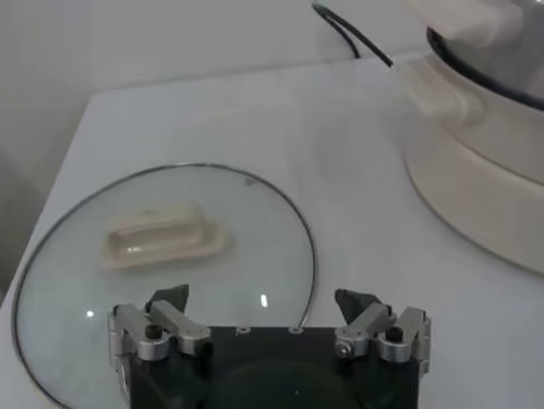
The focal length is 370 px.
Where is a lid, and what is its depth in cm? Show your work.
Pixel: (253, 280)
Endpoints: (14, 342), (299, 211)
Apparent span = √((299 − 14)² + (342 − 211)²) = 314 px
Physical span ≈ 28.5 cm
Depth = focal length × physical span / apparent span = 370 × 28.5 / 314 = 33.6 cm
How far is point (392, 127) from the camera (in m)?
0.47
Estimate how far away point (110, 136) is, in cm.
51.7
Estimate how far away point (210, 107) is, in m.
0.54
